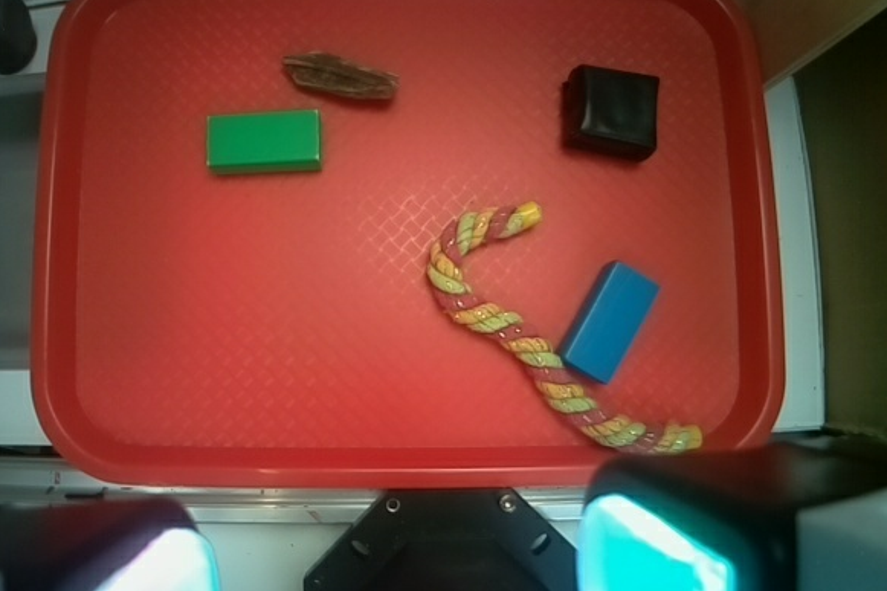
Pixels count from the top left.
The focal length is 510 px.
Looking at the picture, what's the actual width of the blue block at x=612, y=321?
A) 3.0 centimeters
B) 1.9 centimeters
A
Looking at the picture, what's the actual width of the green block at x=264, y=144?
A) 3.2 centimeters
B) 1.6 centimeters
A
Do you know how wide the black block at x=612, y=112 is?
A) 3.2 centimeters
B) 4.9 centimeters
C) 7.6 centimeters
D) 11.6 centimeters
B
the small brown scrap how wide
2.1 centimeters.
What is the longest measurement of the small brown scrap?
A) 3.2 centimeters
B) 6.4 centimeters
C) 1.6 centimeters
B
length the green block at x=264, y=144 please
A) 3.4 centimeters
B) 1.0 centimeters
C) 6.2 centimeters
D) 1.8 centimeters
C
